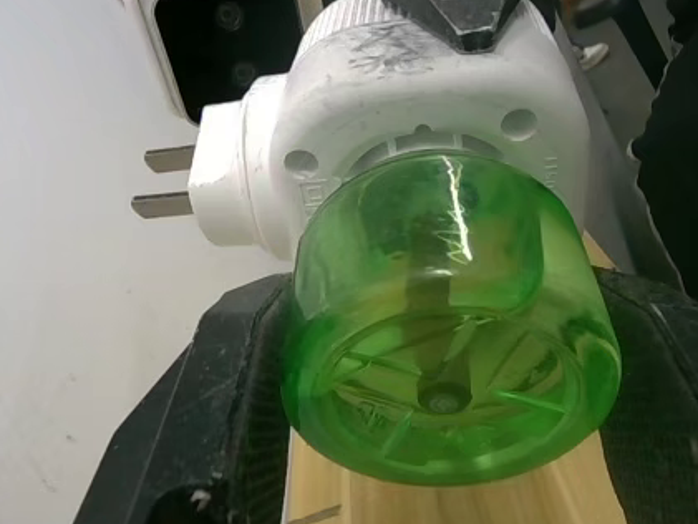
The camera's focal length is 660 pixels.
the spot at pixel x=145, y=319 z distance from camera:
44.1 cm
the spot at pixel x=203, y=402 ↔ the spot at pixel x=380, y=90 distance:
4.9 cm
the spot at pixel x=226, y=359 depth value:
7.3 cm
